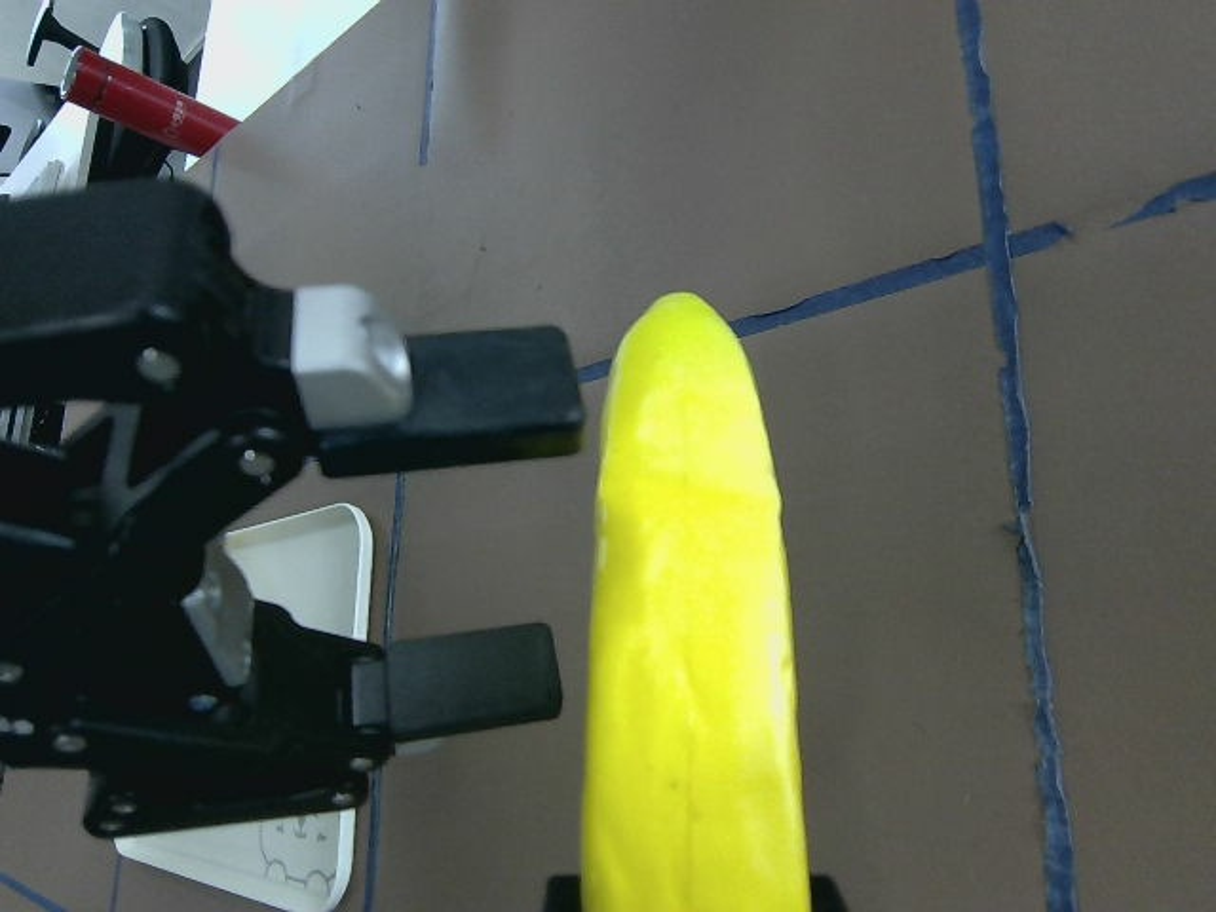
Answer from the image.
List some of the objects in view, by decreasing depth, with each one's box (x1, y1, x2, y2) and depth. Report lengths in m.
- red cylinder: [61, 48, 238, 156], 1.021 m
- white plastic tray: [116, 504, 372, 912], 0.648 m

